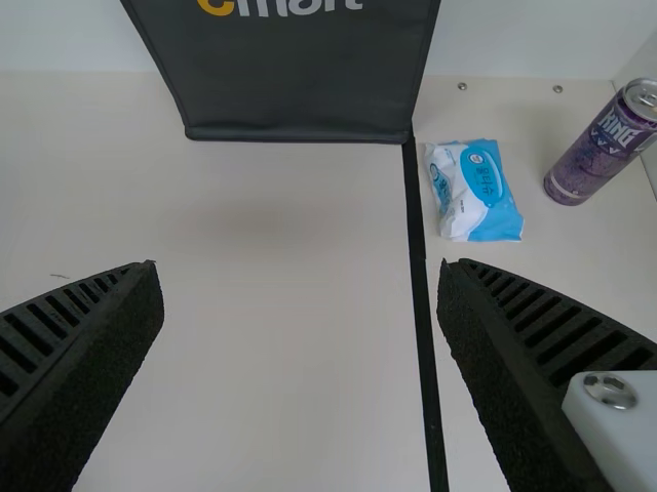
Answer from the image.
Is the gap between the camera and the table seen at (277, 388) smaller than 84 cm?
Yes
What's the depth of the wipes pack seen at (476, 194) in this frame, in cm?
44.3 cm
Taking depth into account, what's the distance between the spot at pixel (379, 242) and the wipes pack seen at (476, 194), in cm?
12.1 cm
The spot at pixel (486, 227) from the table seen at (277, 388), distance, in cm?
28.4 cm
Which is closer to the camera if you compare the spot at pixel (588, 395) and the spot at pixel (379, 242)?
The spot at pixel (588, 395)
Tell me the distance between the camera and the spot at pixel (47, 279). Report lengths in cm.
45.5 cm
